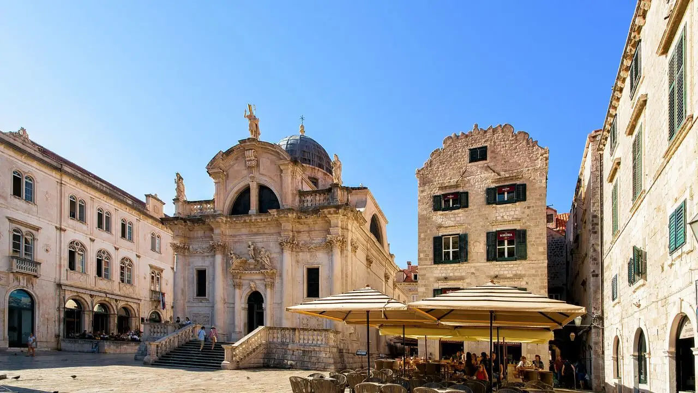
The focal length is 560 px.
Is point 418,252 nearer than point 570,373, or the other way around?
point 570,373

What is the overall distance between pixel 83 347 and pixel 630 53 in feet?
109

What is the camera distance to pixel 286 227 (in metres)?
30.4

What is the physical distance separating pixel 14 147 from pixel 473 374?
28.7 meters

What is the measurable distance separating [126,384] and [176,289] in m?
14.5

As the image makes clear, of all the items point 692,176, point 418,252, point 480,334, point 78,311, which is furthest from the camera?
point 78,311

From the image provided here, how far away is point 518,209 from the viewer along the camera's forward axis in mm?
25547

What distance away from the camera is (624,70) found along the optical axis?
16.3m

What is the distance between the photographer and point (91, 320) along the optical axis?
1521 inches

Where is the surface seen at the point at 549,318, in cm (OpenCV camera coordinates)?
(466, 283, 1306)

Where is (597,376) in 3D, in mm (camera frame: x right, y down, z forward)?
(8991, 6490, 20344)

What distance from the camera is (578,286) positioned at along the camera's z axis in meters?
26.2

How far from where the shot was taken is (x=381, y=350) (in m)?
34.4

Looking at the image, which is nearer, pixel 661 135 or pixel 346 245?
pixel 661 135

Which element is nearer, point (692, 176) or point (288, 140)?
point (692, 176)

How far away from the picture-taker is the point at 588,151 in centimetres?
2497

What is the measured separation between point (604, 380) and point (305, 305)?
38.8 ft

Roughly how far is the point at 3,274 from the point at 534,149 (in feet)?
95.6

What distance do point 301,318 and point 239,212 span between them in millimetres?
7434

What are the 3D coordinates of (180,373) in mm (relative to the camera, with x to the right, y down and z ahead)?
(-6667, 6990, 22250)

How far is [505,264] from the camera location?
83.3 feet

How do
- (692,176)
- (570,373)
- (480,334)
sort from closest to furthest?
(692,176) → (480,334) → (570,373)

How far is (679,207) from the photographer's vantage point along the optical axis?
31.7ft
